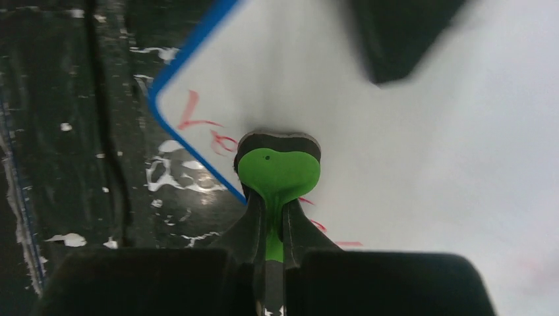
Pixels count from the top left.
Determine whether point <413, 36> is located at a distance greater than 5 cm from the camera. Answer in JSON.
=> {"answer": true}
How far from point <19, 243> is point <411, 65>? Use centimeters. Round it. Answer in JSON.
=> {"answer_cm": 29}
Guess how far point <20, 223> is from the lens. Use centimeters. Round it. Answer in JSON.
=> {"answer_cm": 22}
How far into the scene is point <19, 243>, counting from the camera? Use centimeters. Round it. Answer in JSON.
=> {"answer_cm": 22}
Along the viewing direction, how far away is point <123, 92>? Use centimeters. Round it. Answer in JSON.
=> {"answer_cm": 20}
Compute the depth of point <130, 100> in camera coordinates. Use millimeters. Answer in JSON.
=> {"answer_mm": 202}
